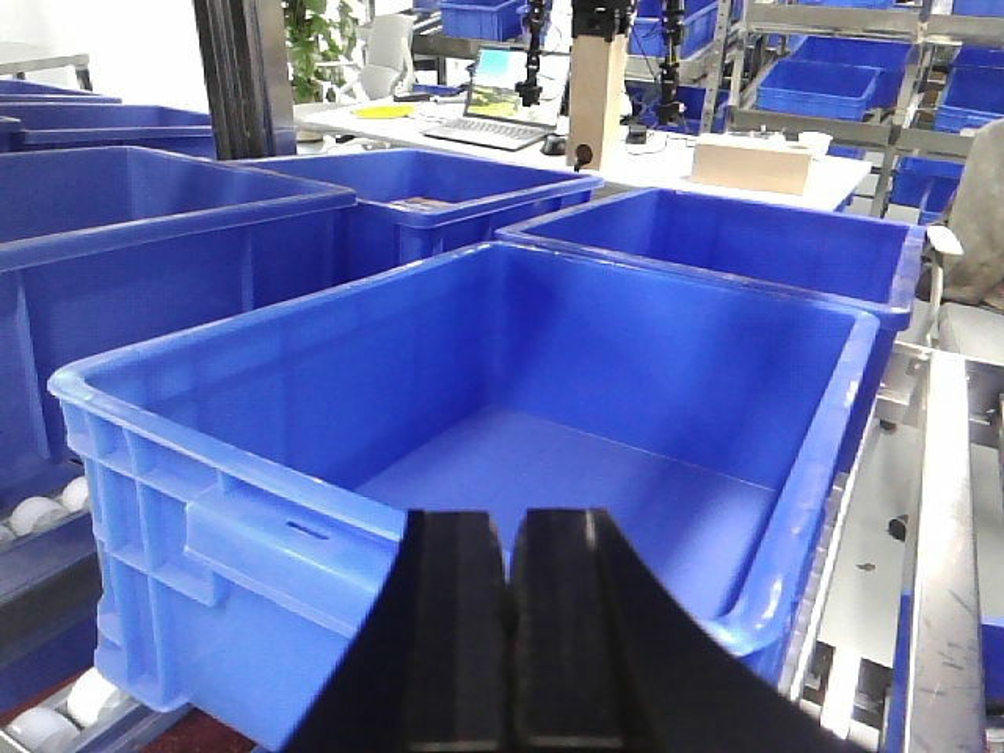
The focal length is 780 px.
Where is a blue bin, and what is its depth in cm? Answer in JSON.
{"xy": [504, 380], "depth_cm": 71.2}
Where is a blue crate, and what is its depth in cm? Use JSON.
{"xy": [424, 176], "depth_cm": 117.8}
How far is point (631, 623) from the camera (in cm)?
8.6
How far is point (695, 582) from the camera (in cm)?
51.0
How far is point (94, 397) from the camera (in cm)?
31.2
